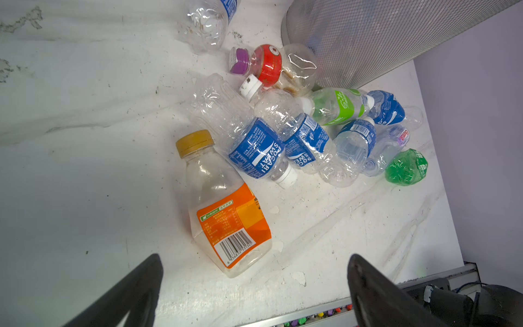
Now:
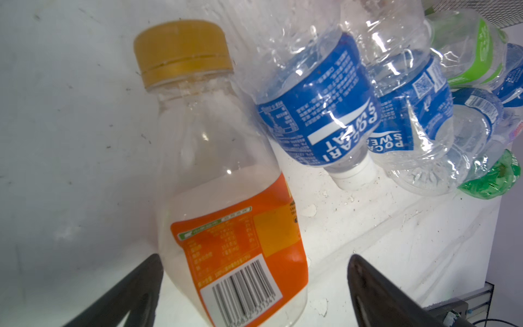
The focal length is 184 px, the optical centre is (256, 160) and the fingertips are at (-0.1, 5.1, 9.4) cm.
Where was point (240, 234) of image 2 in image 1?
[230, 218]
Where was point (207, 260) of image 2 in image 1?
[215, 232]
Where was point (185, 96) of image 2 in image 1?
[196, 157]
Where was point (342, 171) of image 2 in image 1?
[278, 178]
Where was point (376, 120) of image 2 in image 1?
[281, 149]
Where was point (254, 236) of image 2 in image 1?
[237, 219]
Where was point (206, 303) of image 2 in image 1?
[217, 251]
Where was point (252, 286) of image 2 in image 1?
[239, 240]
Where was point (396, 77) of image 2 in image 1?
[291, 128]
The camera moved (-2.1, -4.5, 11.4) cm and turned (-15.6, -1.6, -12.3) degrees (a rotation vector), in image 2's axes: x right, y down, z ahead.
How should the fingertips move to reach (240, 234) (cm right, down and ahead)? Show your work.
Same point in image 1: (230, 218)
Lens distortion: small
Without the rotation = (230, 218) rotated by (15.6, 1.6, 12.3) degrees = (230, 160)
Parallax in y = 160 − 234 = -74 px
Pixels from centre = 160 − 160 = 0 px
Depth = (focal length × move down − pixels from centre × move ahead) / parallax = (184 × (-4.5) − 0 × 11.4) / (-74) = (-828 − 0) / (-74) = -828 / (-74) = 11.2 cm
Right of the camera ≈ -1.0 cm
Down from the camera ≈ 4.2 cm
Offset = (right, down, depth) − fingertips = (-1.0, 4.2, 11.2) − (-0.1, 5.1, 9.4) = (-0.9, -0.9, 1.8) cm
Between the fingers? no
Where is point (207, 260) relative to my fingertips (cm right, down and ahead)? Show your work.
Same point in image 1: (215, 232)
Lens distortion: small
Without the rotation = (215, 232) rotated by (15.6, 1.6, 12.3) degrees = (214, 170)
Parallax in y = 170 − 260 = -90 px
Pixels from centre = 170 − 160 = 10 px
Depth = (focal length × move down − pixels from centre × move ahead) / parallax = (184 × (-4.5) − 10 × 11.4) / (-90) = (-828 − 114) / (-90) = -942 / (-90) = 10.5 cm
Right of the camera ≈ -2.8 cm
Down from the camera ≈ 5.3 cm
Offset = (right, down, depth) − fingertips = (-2.8, 5.3, 10.5) − (-0.1, 5.1, 9.4) = (-2.7, 0.2, 1.1) cm
Between the fingers? maybe
